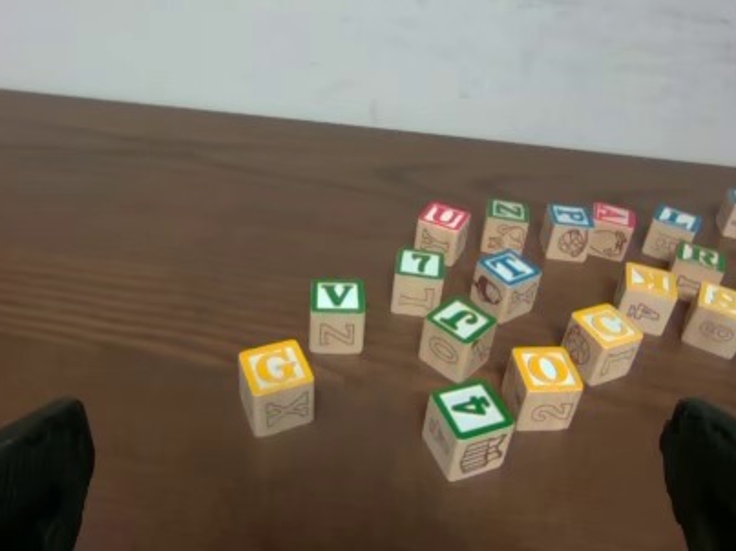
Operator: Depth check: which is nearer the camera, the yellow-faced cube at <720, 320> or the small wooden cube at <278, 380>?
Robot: the small wooden cube
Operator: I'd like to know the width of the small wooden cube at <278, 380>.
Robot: 3.4 cm
